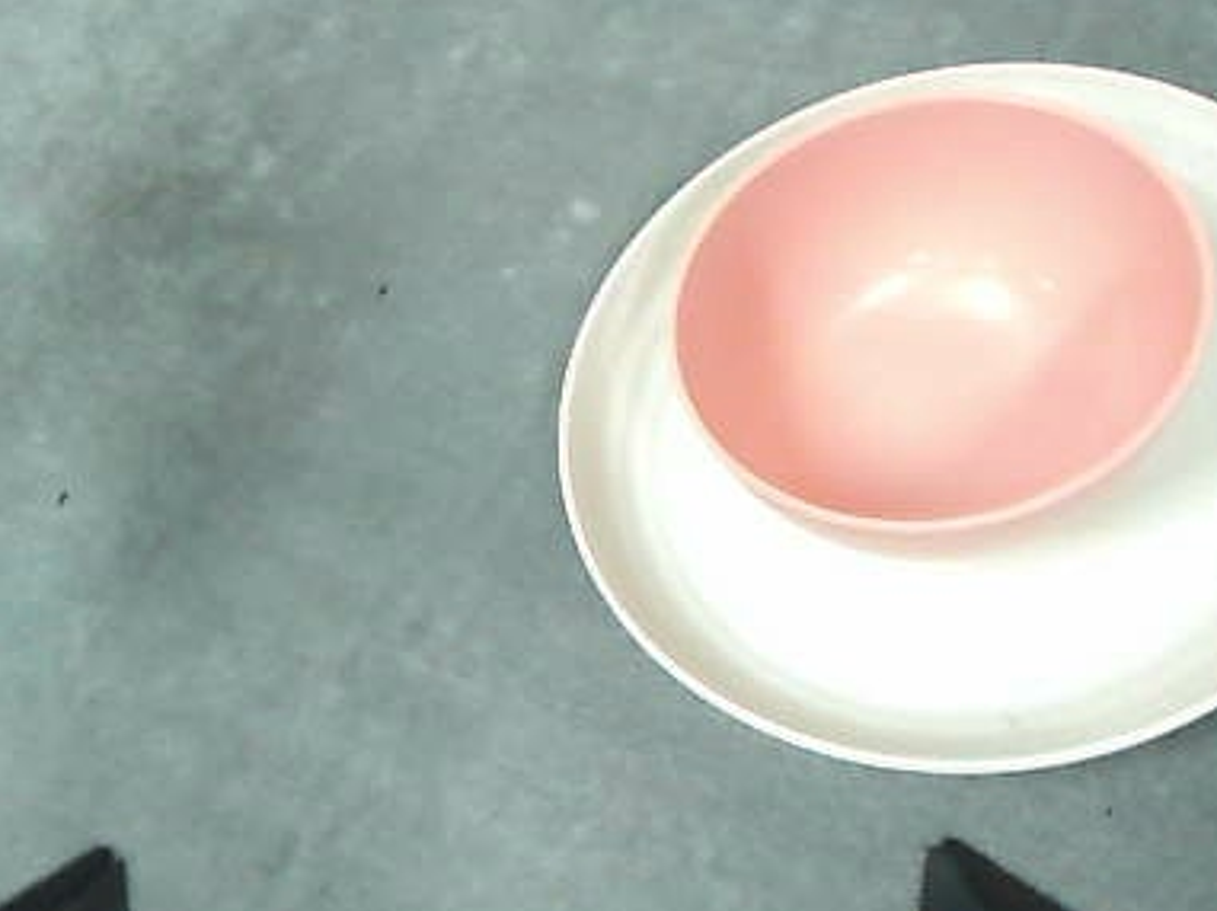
Let's figure out how wide the bowl is. (in inches) 4.7 inches
How far do you reckon the bowl @ (940,308) is from the white plate @ (1062,637) (inches)? 4.0 inches
Which lies at the greater depth: the white plate or the bowl? the bowl
